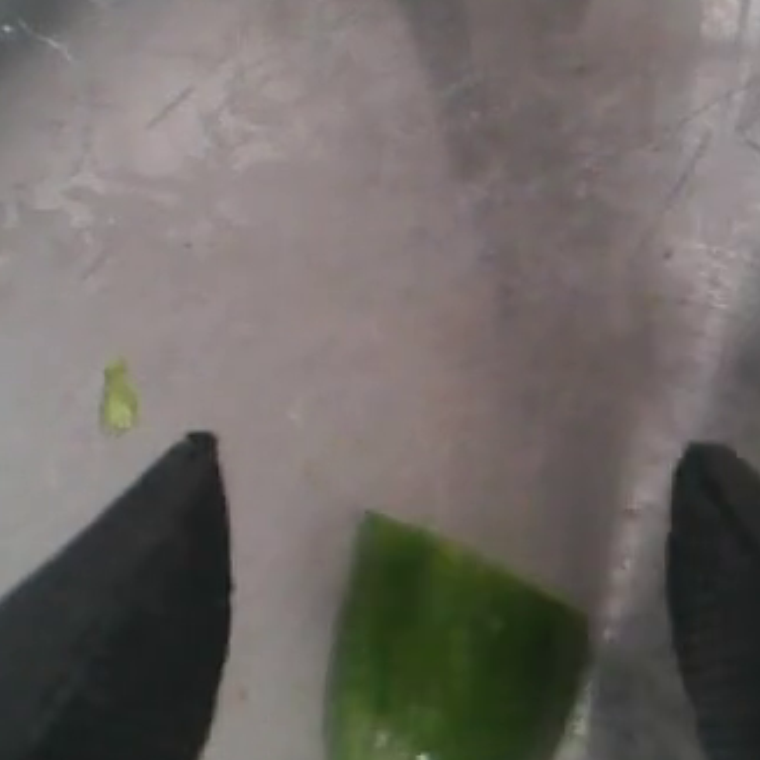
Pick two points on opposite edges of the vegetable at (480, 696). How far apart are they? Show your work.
Physical size ≈ 2.9 cm
Endpoints: (331, 662), (571, 718)
Size in pixels = sqrt((571 - 331)^2 + (718 - 662)^2) = 246 px
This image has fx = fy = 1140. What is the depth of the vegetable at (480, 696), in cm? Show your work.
Depth = focal length * physical size / size in pixels = 1140 * 2.9 / 246 = 13.4 cm
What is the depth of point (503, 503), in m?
0.142
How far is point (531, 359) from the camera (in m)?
0.149
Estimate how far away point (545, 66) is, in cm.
16.6
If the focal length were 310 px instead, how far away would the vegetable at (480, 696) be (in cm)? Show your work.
Depth = focal length * physical size / size in pixels = 310 * 2.9 / 246 = 3.7 cm
